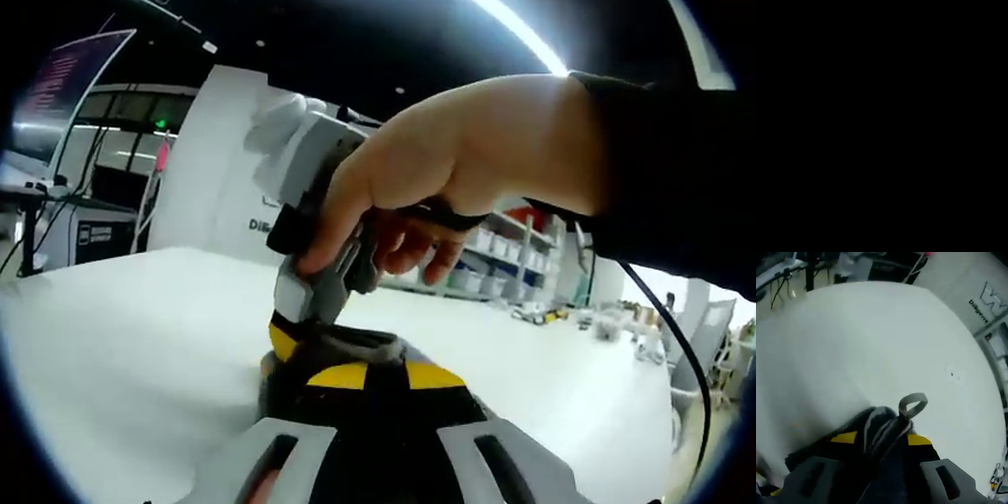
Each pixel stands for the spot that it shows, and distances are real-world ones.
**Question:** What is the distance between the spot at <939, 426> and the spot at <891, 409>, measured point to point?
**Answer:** The spot at <939, 426> and the spot at <891, 409> are 0.124 m apart.

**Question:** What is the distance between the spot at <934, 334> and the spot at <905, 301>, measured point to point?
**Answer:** The spot at <934, 334> and the spot at <905, 301> are 0.170 m apart.

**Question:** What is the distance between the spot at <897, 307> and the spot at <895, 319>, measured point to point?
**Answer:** The spot at <897, 307> and the spot at <895, 319> are 0.073 m apart.

